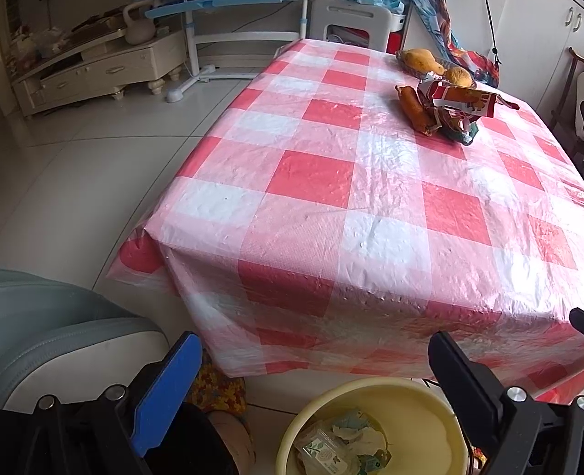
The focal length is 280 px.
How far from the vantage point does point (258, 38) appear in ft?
3.730

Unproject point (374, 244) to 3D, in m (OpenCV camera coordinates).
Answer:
(0.051, 0.004, 0.170)

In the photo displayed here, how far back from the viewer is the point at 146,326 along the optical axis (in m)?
0.400

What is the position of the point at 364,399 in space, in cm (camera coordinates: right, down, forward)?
(10.6, 24.4, 36.8)

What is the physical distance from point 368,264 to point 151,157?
40.18 inches

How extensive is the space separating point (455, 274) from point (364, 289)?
6.2 cm

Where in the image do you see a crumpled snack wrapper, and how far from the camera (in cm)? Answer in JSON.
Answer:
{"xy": [458, 105], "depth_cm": 23.8}

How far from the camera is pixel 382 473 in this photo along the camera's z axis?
0.350 meters

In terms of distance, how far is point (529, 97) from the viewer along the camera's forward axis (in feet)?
3.060

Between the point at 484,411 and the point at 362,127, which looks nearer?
the point at 484,411

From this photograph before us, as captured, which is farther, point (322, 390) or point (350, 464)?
point (322, 390)

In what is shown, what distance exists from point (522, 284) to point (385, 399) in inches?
10.93

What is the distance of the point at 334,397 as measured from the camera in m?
0.265

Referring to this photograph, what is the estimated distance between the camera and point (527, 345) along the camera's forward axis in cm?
17.0

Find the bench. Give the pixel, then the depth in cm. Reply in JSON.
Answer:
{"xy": [315, 176], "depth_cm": 20.8}

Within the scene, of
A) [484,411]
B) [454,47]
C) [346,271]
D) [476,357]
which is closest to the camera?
[484,411]

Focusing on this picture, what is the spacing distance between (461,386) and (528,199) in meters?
0.251

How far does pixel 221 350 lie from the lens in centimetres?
28.4

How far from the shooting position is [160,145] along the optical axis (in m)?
0.993
